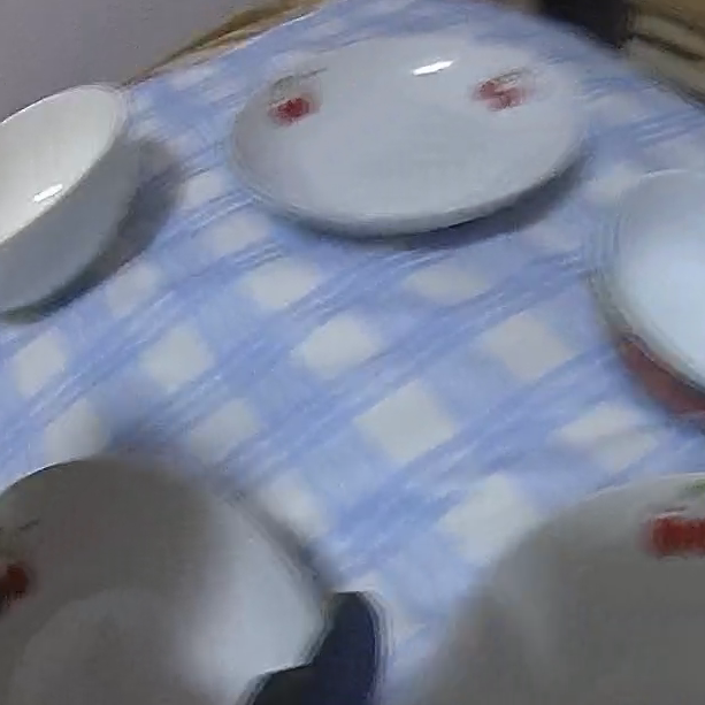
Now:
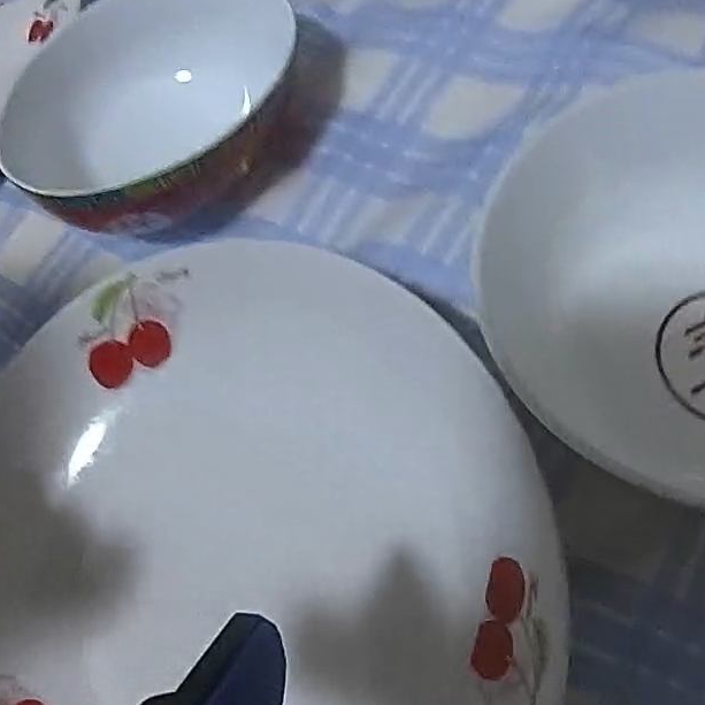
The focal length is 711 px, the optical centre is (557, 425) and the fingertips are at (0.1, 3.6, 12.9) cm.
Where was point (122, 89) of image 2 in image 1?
[678, 264]
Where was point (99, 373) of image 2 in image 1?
[657, 538]
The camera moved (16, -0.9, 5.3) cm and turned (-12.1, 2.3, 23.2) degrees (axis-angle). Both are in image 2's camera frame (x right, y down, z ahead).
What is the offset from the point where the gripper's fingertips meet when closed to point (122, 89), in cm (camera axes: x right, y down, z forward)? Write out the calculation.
Same point in image 1: (678, 264)
Lens distortion: too large to triangulate
Depth by eye ~ 21.5 cm
Right of the camera ~ -16.9 cm
Down from the camera ~ -13.1 cm
From the fingertips = (right, down, depth) - fingertips = (-16.9, -13.1, 21.5) - (0.1, 3.6, 12.9) = (-17.0, -16.7, 8.6) cm
Is that point where the fingertips would close? no
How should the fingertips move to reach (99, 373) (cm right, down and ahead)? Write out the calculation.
Same point in image 1: (657, 538)
Lens distortion: too large to triangulate
Depth by eye ~ 17.7 cm
Right of the camera ~ -13.5 cm
Down from the camera ~ -1.5 cm
From the fingertips = (right, down, depth) - fingertips = (-13.5, -1.5, 17.7) - (0.1, 3.6, 12.9) = (-13.6, -5.1, 4.8) cm
Is that point where the fingertips would close? no
